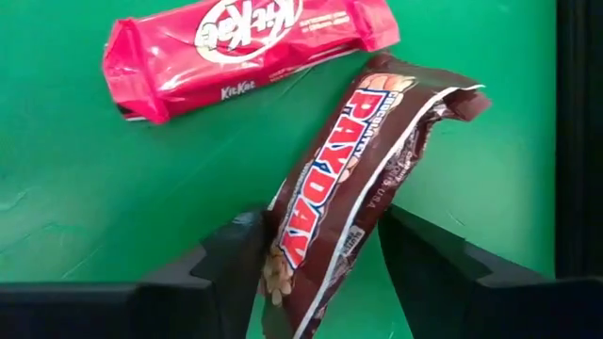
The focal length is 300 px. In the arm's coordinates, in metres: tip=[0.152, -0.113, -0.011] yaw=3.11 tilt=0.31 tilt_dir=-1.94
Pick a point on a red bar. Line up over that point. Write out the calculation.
Red bar: at (250, 43)
Where the gripper would land: (329, 219)
Offset right in the image ≈ -0.027 m
Offset up in the image ≈ 0.056 m
Image right, in the arm's axes = (cos(yaw), sin(yaw)) = (cos(3.11), sin(3.11)) = (-1.000, 0.032)
Image up, in the arm's axes = (-sin(yaw), cos(yaw)) = (-0.032, -1.000)
Move = offset right · image right + offset up · image up = -0.027 · (-1.000, 0.032) + 0.056 · (-0.032, -1.000) = (0.025, -0.057) m
Target = tip + move = (0.152, -0.113) + (0.025, -0.057) = (0.177, -0.170) m
Distance to move = √(0.025² + (-0.057)²) = 0.062 m
Already lined up (within 0.02 m)? 0.062 ≥ 0.02, so no
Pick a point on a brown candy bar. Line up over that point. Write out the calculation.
Brown candy bar: at (363, 161)
Where the gripper would land: (329, 219)
Offset right in the image ≈ 0.003 m
Offset up in the image ≈ 0.022 m
Image right, in the arm's axes = (cos(yaw), sin(yaw)) = (cos(3.11), sin(3.11)) = (-1.000, 0.032)
Image up, in the arm's axes = (-sin(yaw), cos(yaw)) = (-0.032, -1.000)
Move = offset right · image right + offset up · image up = 0.003 · (-1.000, 0.032) + 0.022 · (-0.032, -1.000) = (-0.004, -0.022) m
Target = tip + move = (0.152, -0.113) + (-0.004, -0.022) = (0.148, -0.135) m
Distance to move = √((-0.004)² + (-0.022)²) = 0.022 m
Already lined up (within 0.02 m)? 0.022 ≥ 0.02, so no
